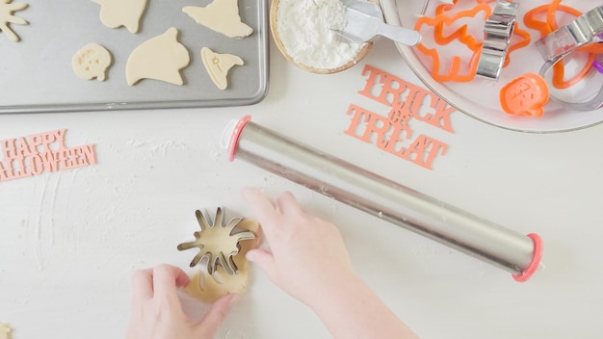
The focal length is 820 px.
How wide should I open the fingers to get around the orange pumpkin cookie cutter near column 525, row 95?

0.06 metres

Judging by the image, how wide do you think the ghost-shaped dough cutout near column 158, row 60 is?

0.08 metres

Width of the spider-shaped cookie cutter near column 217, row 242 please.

0.09 metres

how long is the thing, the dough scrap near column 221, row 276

0.12 metres

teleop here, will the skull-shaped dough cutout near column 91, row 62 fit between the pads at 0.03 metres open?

no

